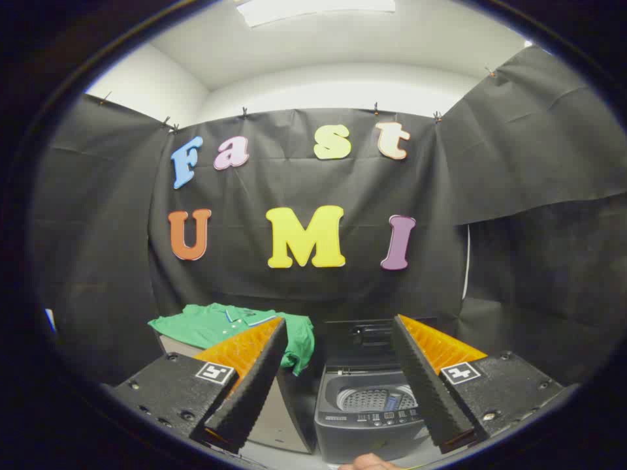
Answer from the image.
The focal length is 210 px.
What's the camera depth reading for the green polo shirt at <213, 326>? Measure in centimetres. 47.8
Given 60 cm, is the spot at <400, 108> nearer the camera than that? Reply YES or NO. NO
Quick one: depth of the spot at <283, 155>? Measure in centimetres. 100.4
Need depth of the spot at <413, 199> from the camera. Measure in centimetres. 90.1
